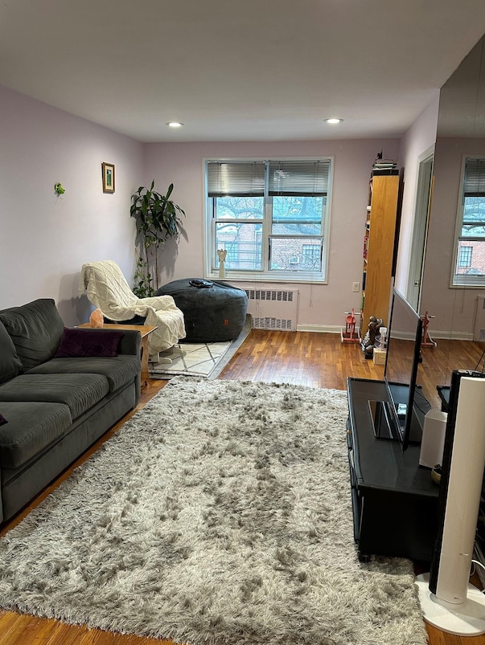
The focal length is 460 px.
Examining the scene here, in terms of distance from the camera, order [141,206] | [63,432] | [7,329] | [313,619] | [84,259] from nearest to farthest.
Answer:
[313,619]
[63,432]
[7,329]
[84,259]
[141,206]

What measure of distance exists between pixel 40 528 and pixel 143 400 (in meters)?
1.64

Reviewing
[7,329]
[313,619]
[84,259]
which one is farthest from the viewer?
[84,259]

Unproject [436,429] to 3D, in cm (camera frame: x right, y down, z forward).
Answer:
(80, 44, 190)

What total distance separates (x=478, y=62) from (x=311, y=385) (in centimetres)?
261

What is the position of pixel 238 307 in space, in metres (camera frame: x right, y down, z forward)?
(-0.05, -0.18, 5.51)

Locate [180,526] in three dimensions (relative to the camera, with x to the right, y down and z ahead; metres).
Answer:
(-0.29, 0.94, 2.12)

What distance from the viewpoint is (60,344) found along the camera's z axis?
11.2 feet

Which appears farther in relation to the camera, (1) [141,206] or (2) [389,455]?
(1) [141,206]

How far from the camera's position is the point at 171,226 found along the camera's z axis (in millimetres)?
6174

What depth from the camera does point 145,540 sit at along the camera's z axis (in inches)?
79.5

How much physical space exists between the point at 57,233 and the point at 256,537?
11.4ft

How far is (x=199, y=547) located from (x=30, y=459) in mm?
927

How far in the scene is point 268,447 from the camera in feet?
9.41

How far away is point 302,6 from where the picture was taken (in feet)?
6.94

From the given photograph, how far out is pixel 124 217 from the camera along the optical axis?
5.73m

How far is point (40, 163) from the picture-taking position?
409 cm

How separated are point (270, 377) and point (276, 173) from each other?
3074 mm

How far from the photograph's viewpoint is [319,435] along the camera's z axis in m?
3.04

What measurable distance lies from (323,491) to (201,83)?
2.85 metres

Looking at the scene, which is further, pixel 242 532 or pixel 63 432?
pixel 63 432

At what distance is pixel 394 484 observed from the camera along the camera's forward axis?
183 cm

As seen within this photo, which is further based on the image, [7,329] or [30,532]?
[7,329]
